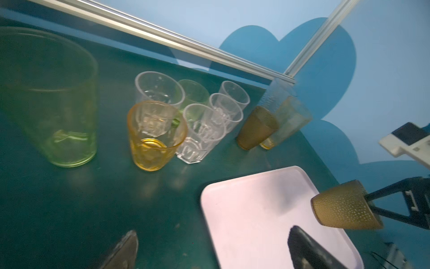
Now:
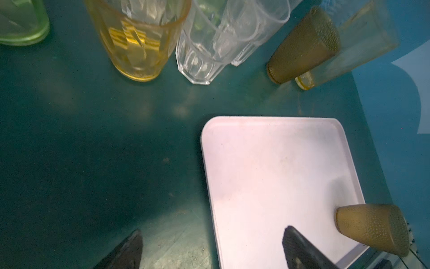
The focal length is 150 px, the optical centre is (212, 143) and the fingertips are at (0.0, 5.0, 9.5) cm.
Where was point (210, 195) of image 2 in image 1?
[215, 247]
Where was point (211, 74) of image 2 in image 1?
[200, 156]
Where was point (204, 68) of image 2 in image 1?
[195, 154]
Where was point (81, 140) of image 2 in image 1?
[117, 222]
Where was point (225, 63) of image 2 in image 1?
[209, 149]
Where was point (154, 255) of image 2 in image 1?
out of view
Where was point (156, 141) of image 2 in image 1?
[168, 212]
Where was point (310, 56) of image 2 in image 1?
[262, 133]
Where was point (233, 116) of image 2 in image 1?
[221, 181]
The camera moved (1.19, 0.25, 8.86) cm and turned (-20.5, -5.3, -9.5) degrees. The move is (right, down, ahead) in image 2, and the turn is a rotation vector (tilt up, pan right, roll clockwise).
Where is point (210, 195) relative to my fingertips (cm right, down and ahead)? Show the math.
Same point in image 1: (215, 247)
Lens distortion: small, but non-square pixels can throw off triangulation
Estimated depth ≈ 19.0 cm
Right of the camera ≈ -0.2 cm
Down from the camera ≈ 6.1 cm
From the fingertips = (right, down, depth) − fingertips = (-0.2, 6.1, 19.0) − (0.0, 5.0, 9.5) = (-0.2, 1.1, 9.5) cm
Between the fingers? no
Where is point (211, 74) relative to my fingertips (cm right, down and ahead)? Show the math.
Same point in image 1: (200, 156)
Lens distortion: small, but non-square pixels can throw off triangulation
Estimated depth ≈ 19.8 cm
Right of the camera ≈ -0.2 cm
Down from the camera ≈ -8.5 cm
From the fingertips = (right, down, depth) − fingertips = (-0.2, -8.5, 19.8) − (0.0, 5.0, 9.5) = (-0.2, -13.5, 10.3) cm
Between the fingers? no
